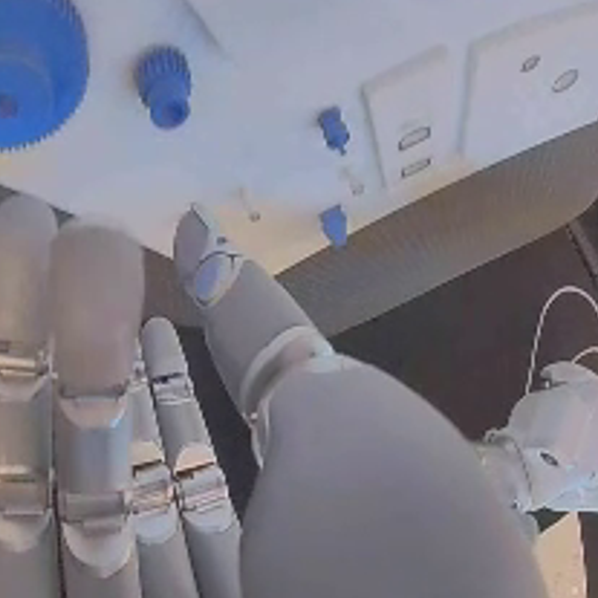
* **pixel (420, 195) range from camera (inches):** 14.1
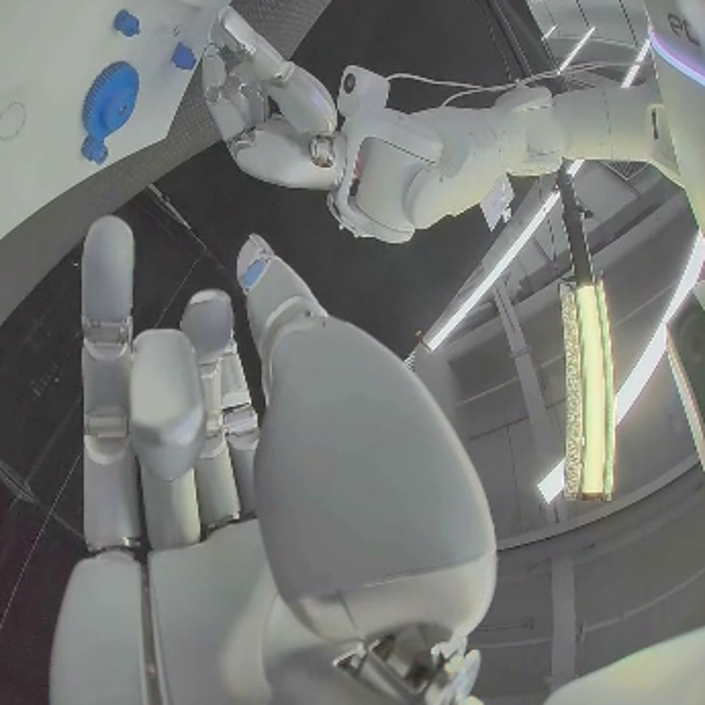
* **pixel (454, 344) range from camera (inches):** 126.0
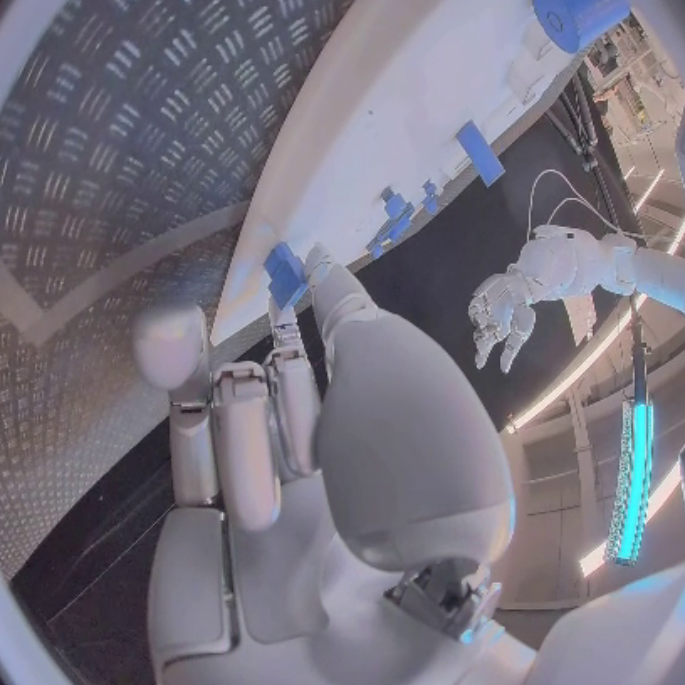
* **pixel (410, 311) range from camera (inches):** 40.6
